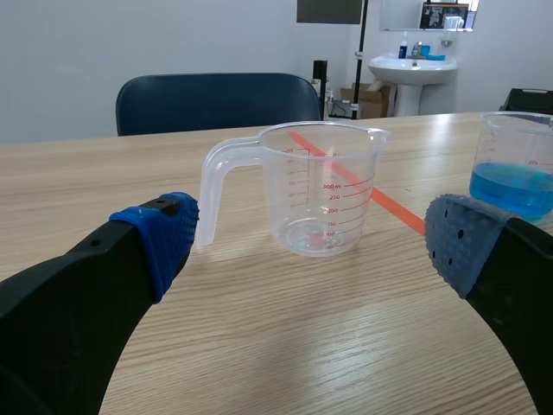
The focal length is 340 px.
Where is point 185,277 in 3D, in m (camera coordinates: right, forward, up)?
(-0.065, 0.236, -0.045)

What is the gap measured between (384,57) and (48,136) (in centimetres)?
208.7

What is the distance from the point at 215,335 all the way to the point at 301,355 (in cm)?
5.0

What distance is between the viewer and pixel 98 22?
152.5 centimetres

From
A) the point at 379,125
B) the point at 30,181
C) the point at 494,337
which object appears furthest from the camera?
the point at 379,125

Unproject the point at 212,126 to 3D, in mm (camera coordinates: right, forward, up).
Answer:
(-142, 727, 186)

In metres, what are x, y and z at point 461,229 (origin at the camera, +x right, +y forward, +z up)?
(0.053, 0.099, -0.005)

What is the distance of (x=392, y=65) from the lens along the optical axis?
217.8 centimetres

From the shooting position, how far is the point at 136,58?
1.660 meters

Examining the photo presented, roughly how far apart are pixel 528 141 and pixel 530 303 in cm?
27.7

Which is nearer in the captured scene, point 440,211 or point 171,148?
point 440,211

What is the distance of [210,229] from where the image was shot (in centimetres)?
26.7

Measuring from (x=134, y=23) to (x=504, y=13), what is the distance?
218.1 cm

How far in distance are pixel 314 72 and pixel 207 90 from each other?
1.324m

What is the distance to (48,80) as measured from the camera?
60.38 inches

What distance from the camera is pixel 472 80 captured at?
2.286m

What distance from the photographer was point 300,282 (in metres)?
0.234

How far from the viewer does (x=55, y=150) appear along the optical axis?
0.485m

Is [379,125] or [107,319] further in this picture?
[379,125]

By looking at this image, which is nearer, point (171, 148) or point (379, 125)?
point (171, 148)

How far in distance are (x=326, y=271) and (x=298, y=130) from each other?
11.3 centimetres

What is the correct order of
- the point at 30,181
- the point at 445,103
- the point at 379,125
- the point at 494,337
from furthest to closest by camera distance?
the point at 445,103
the point at 379,125
the point at 30,181
the point at 494,337

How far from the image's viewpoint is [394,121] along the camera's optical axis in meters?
0.688
